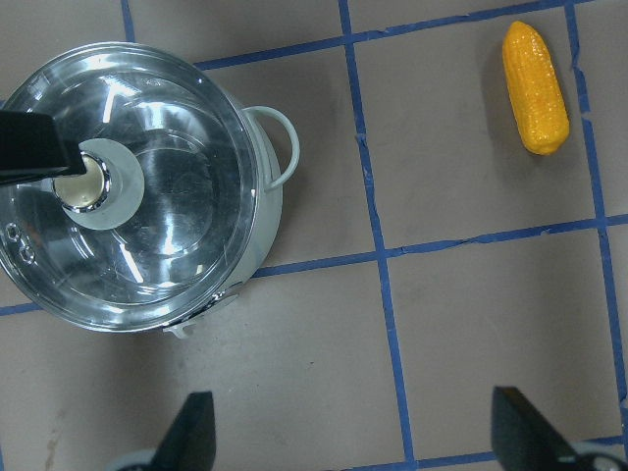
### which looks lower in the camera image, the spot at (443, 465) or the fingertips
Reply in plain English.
The spot at (443, 465) is lower in the camera image.

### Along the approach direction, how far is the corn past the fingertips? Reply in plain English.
I'd say 30.3 centimeters.

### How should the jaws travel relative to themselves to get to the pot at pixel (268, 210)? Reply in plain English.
Should be 5.7 centimeters left, 5.7 centimeters up and 26.7 centimeters forward.

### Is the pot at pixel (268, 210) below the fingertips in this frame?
No.

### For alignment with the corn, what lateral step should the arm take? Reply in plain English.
It's 20.3 centimeters right.

